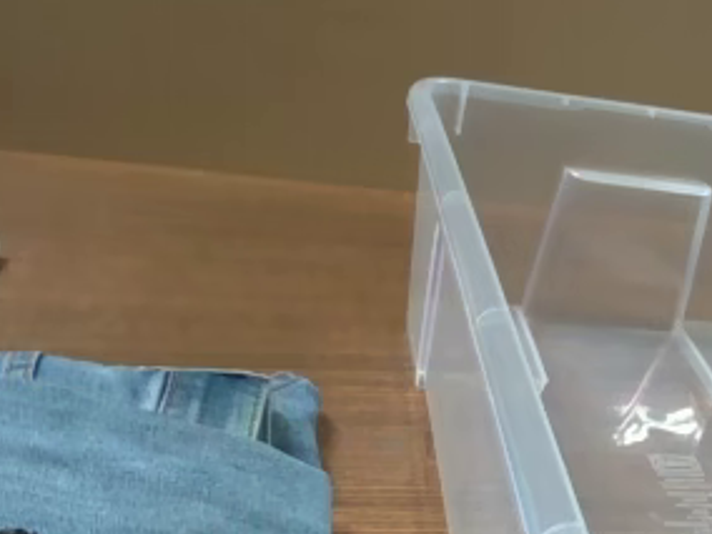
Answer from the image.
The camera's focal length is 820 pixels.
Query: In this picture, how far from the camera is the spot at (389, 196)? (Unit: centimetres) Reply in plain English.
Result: The camera is separated from the spot at (389, 196) by 61.8 centimetres.
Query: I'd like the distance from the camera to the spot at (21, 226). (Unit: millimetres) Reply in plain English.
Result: Along the camera's viewing axis, the spot at (21, 226) is 509 millimetres out.
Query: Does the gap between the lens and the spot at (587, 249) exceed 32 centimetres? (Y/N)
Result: Y.
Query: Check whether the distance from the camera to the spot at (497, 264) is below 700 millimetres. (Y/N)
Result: Y.
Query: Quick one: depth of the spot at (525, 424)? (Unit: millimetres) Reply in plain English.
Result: Seen from the camera, the spot at (525, 424) lies at a depth of 191 millimetres.
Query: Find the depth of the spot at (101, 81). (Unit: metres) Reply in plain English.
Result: From where the picture was taken, the spot at (101, 81) is about 0.589 metres away.
